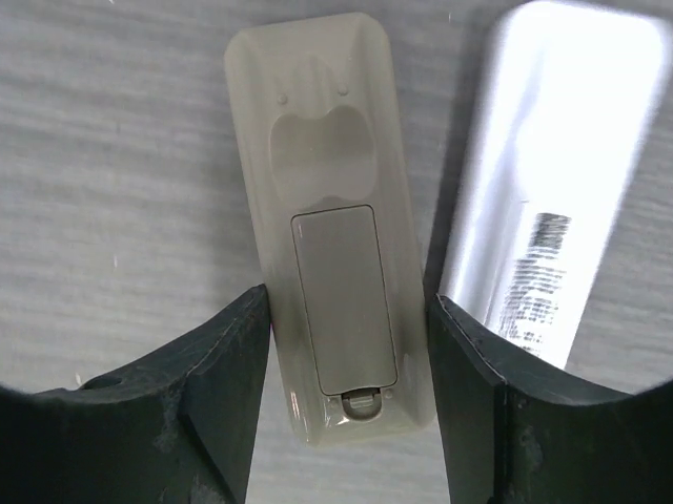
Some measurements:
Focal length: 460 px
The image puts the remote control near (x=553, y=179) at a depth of 137 mm.
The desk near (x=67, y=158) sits 153 mm from the camera.
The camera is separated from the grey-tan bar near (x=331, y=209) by 131 mm.
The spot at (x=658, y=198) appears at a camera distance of 157 mm.
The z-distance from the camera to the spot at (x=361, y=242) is 132 mm.
